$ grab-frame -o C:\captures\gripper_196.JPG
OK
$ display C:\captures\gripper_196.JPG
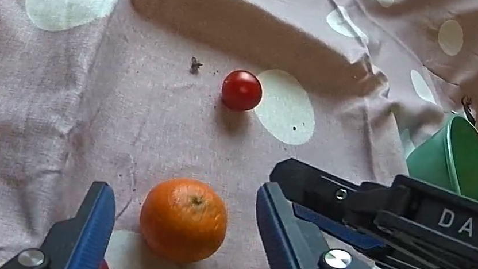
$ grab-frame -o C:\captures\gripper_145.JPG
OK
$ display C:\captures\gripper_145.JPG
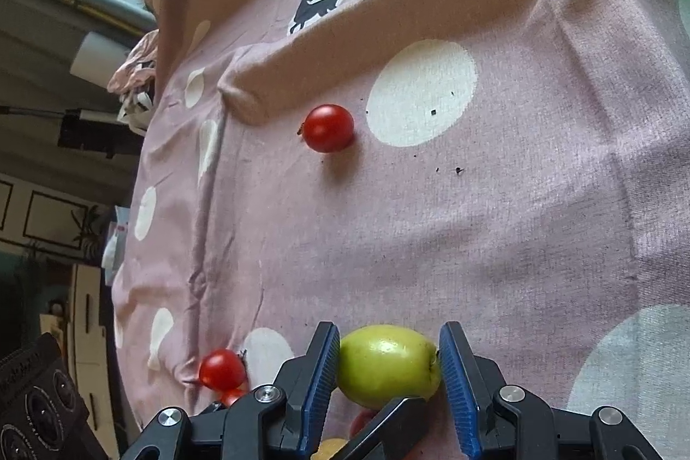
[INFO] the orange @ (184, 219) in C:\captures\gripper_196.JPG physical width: 0.041 m
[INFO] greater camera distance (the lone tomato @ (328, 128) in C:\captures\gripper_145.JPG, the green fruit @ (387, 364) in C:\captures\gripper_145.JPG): the lone tomato
